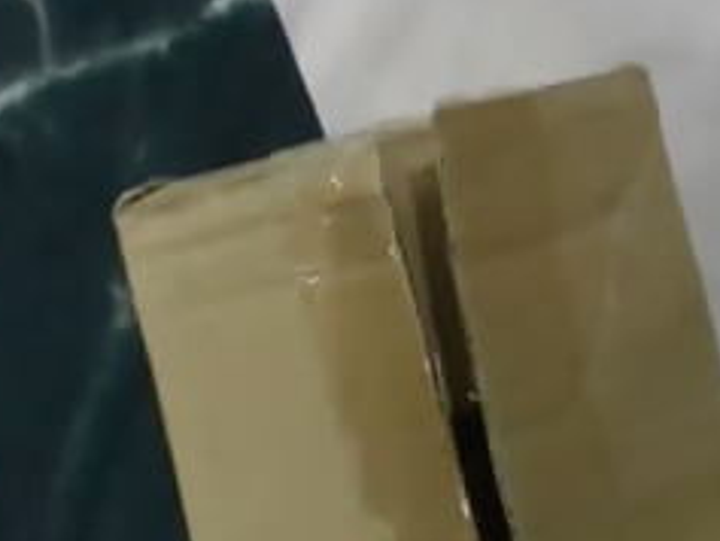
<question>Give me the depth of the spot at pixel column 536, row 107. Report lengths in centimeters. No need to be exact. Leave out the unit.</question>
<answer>25</answer>
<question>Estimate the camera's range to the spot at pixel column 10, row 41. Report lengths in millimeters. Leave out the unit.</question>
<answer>420</answer>
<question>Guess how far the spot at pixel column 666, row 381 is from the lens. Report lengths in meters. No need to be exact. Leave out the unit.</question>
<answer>0.26</answer>
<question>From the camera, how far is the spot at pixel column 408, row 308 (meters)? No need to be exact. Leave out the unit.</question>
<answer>0.26</answer>
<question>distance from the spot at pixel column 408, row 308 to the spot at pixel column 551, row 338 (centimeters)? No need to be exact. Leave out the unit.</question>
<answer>3</answer>
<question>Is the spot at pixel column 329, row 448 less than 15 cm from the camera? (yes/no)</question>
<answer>No.</answer>
